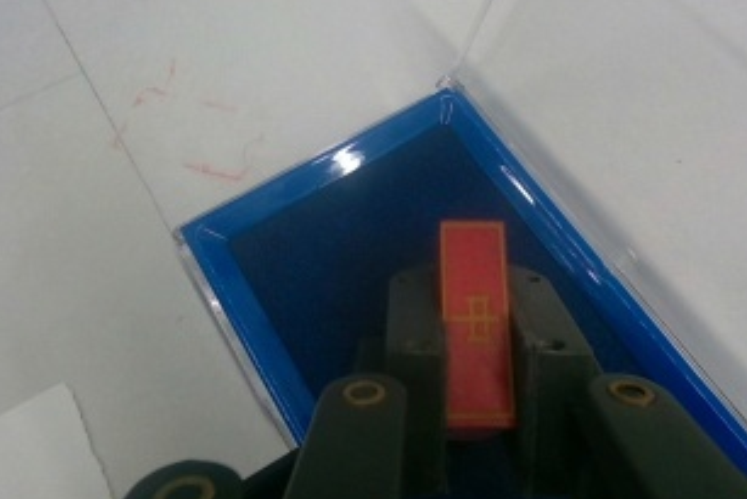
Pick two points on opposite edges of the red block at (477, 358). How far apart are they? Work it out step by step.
Actual span ~ 3.6 cm
Edge pixels: (470, 223), (482, 432)
Span in the image = sqrt((482 - 470)**2 + (432 - 223)**2) = 209 px
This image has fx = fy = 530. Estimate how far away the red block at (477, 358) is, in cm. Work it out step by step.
Depth = focal length * actual span / span in the image = 530 * 3.6 / 209 = 9.1 cm
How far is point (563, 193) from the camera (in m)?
0.153
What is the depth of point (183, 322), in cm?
13.8
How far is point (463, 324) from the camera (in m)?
0.088
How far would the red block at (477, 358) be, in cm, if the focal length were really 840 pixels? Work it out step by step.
Depth = focal length * actual span / span in the image = 840 * 3.6 / 209 = 14.5 cm
